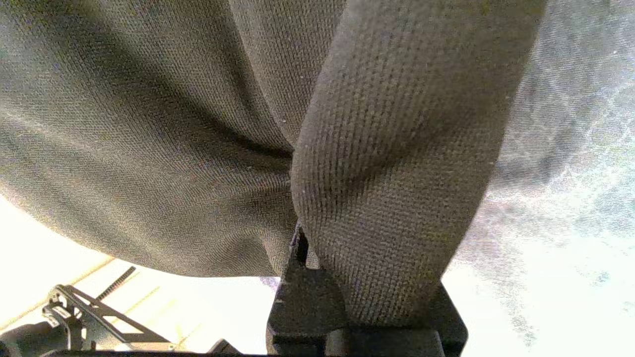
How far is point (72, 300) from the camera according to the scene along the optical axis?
576 millimetres
